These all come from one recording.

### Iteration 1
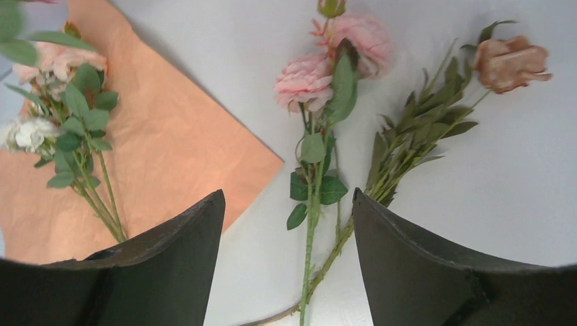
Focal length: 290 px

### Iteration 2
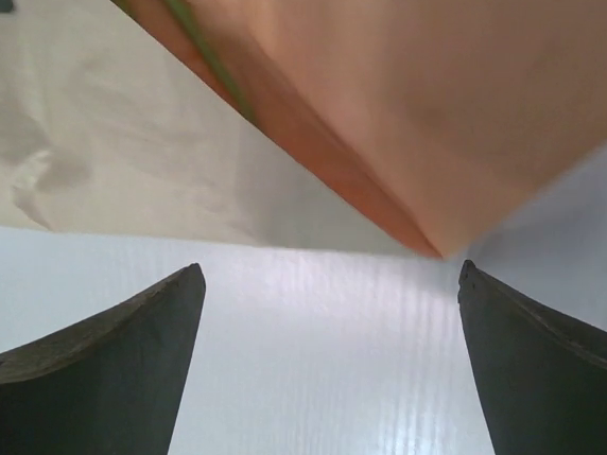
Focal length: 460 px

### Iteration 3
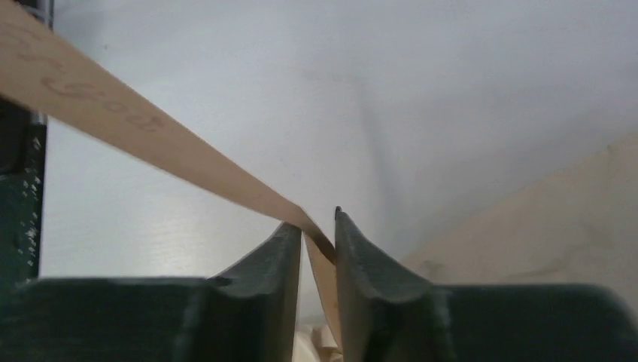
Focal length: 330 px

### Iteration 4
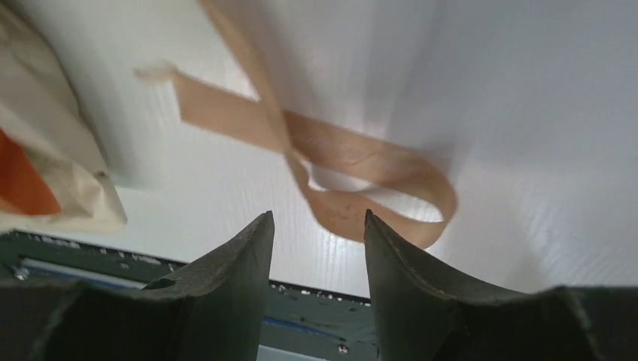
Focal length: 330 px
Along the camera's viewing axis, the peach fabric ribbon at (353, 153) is 15.7cm out.
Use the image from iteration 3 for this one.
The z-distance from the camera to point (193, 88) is 28.4cm.
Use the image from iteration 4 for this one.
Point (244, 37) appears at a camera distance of 13.1cm.
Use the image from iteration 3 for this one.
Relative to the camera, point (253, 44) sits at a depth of 29.7cm.
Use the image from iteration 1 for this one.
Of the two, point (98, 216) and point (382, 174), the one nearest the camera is point (382, 174).
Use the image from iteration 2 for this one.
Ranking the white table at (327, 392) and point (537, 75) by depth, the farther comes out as the white table at (327, 392).
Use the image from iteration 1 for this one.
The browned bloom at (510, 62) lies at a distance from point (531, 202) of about 12.0cm.
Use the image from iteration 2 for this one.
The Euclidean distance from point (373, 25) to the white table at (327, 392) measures 14.2cm.
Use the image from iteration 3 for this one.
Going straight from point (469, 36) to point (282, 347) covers 31.8cm.
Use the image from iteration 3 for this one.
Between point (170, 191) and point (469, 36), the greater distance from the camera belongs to point (469, 36).
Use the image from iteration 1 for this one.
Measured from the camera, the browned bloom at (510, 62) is 24.0cm away.
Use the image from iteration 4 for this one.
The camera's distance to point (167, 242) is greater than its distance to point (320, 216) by 6.7cm.
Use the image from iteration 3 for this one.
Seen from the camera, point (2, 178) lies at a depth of 25.7cm.
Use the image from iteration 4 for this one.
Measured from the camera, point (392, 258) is 9.1cm away.
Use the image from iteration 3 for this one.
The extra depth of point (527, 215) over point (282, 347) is 14.1cm.
